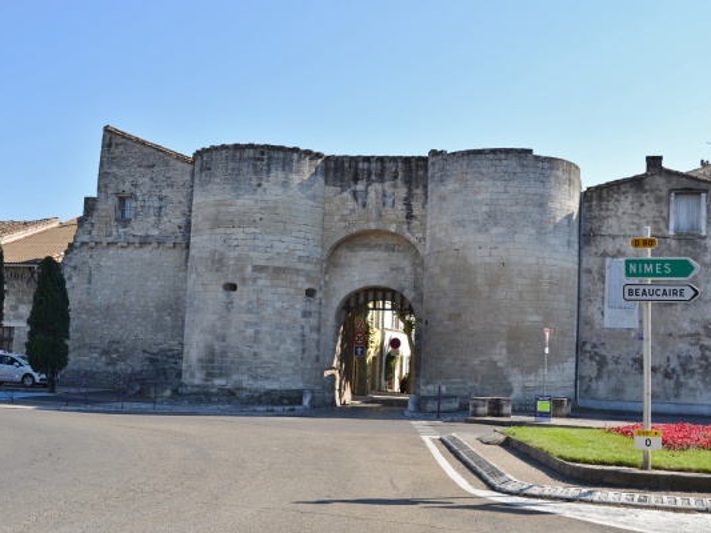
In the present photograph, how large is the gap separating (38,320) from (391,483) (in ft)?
76.5

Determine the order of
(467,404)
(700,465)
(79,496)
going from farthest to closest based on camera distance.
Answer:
(467,404), (700,465), (79,496)

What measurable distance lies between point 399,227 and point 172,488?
68.7ft

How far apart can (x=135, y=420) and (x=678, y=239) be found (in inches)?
734

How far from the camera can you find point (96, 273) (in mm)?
34519

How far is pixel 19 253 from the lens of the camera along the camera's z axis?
3875 cm

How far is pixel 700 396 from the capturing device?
28.8 m

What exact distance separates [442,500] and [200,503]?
271 cm

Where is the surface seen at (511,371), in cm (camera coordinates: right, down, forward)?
(487, 327, 2790)

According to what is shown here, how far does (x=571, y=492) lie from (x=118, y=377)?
26.0 m

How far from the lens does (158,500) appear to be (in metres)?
9.34

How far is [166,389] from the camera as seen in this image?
29.7 metres

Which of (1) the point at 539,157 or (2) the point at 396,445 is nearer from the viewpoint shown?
(2) the point at 396,445

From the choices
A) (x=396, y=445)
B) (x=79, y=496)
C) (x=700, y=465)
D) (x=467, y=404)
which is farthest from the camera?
(x=467, y=404)

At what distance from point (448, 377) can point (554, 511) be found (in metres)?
19.0

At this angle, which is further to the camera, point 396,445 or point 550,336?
point 550,336

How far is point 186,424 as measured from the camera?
789 inches

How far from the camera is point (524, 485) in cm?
1087

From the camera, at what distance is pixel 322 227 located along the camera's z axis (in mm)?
30813

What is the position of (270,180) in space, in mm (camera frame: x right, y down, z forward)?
(-2873, -2896, 29924)

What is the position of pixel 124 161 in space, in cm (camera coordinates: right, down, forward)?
(-901, -409, 3463)

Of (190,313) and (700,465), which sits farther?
(190,313)

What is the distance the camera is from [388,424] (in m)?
22.3
